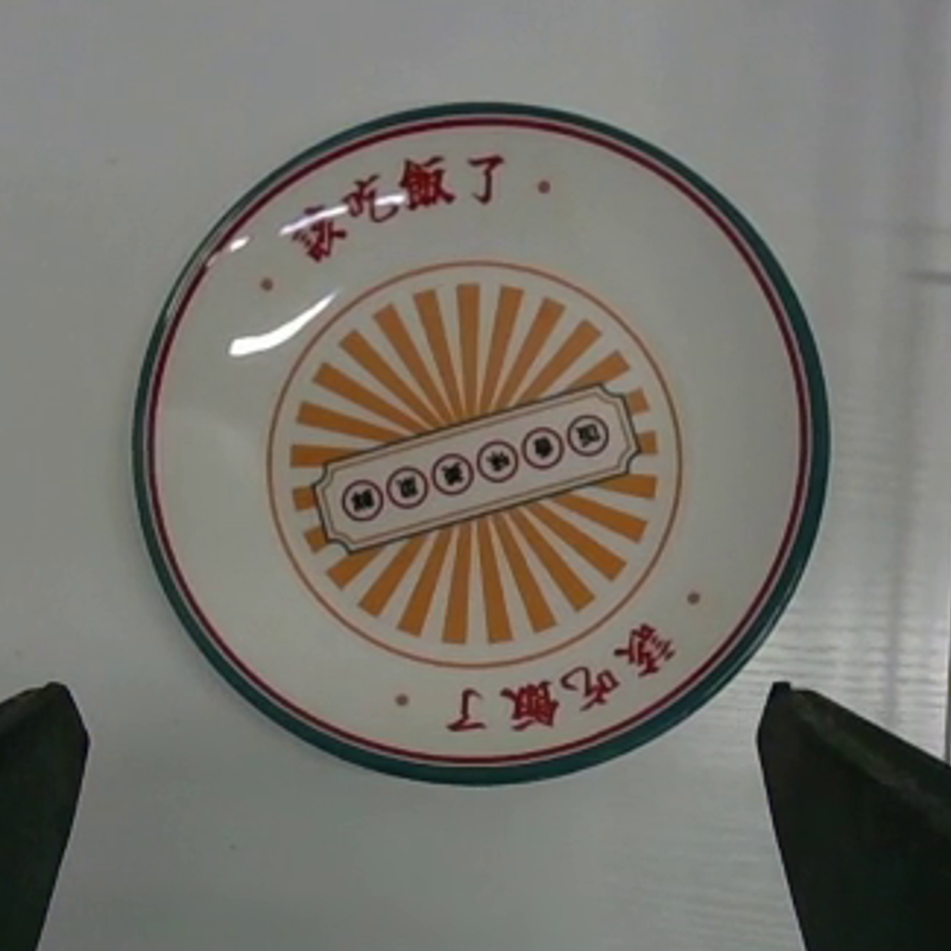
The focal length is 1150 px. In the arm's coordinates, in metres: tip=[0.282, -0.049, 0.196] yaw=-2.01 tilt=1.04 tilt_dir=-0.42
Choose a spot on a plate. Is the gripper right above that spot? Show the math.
Plate: pixel (478, 437)
Going straight down, the gripper lands at: (462, 743)
Gap right in the picture ≈ 0.006 m
Gap up in the picture ≈ 0.091 m
Picture right, in the arm's axes = (cos(yaw), sin(yaw)) = (cos(-2.01), sin(-2.01)) = (-0.425, -0.905)
Picture up, in the arm's axes = (-sin(yaw), cos(yaw)) = (0.905, -0.425)
Move = gap right * picture right + gap up * picture up = 0.006 * (-0.425, -0.905) + 0.091 * (0.905, -0.425) = (0.080, -0.044) m
New position = tip + move = (0.282, -0.049) + (0.080, -0.044) = (0.362, -0.093) m
Distance to move = sqrt(0.080^2 + (-0.044)^2) = 0.091 m
Lined up (within 0.02 m)? 0.091 >= 0.02, so no
